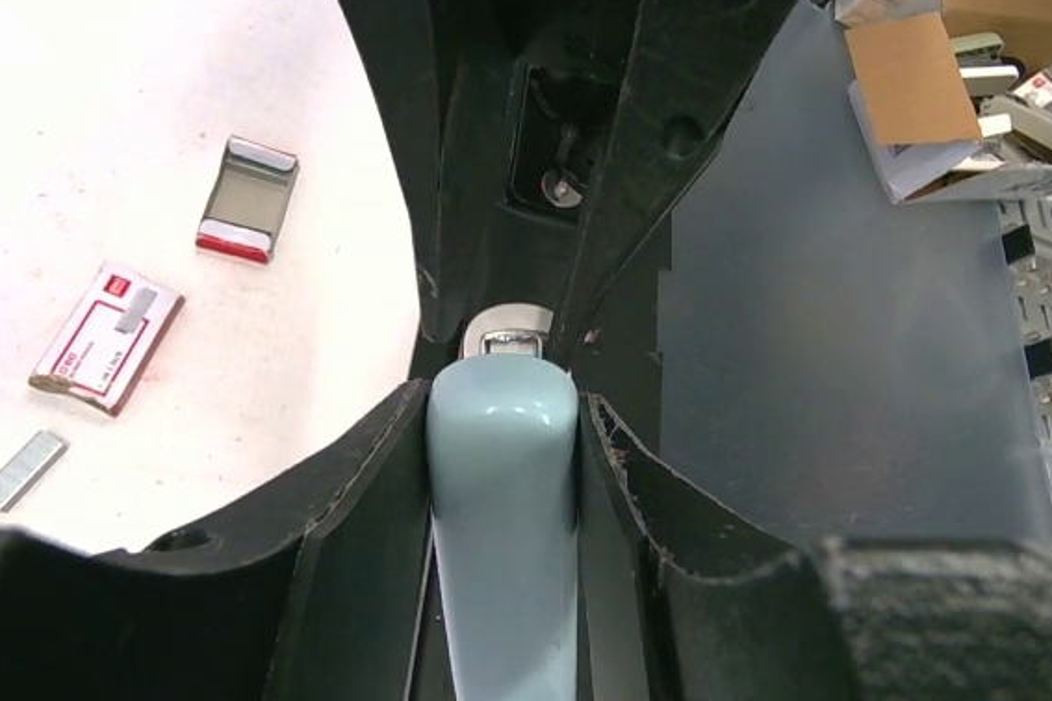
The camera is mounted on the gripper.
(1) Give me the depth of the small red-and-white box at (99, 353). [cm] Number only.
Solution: 34.5
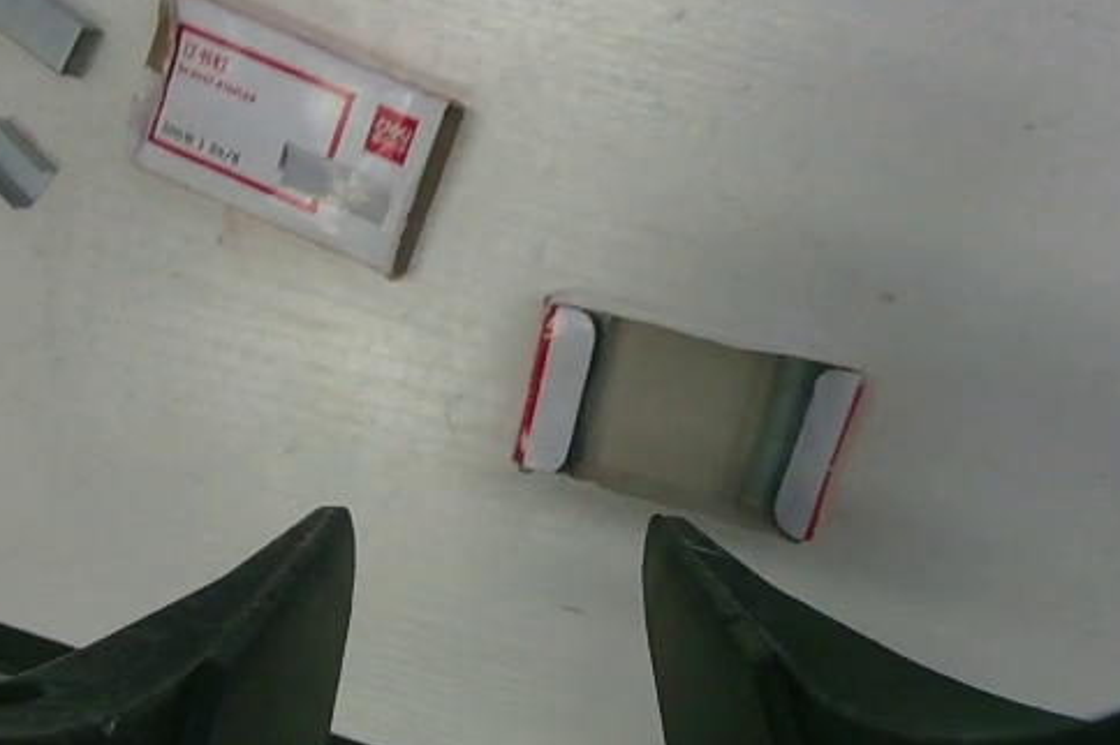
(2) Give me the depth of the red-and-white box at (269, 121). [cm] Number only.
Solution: 19.1
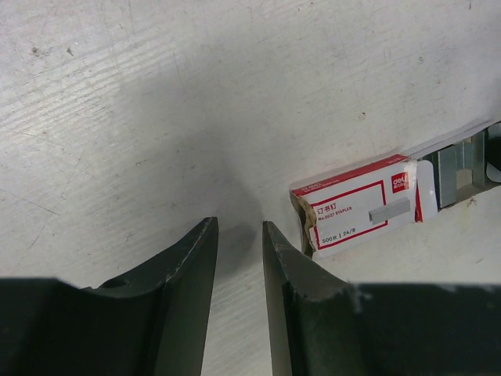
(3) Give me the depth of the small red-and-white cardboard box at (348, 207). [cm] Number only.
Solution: 15.5
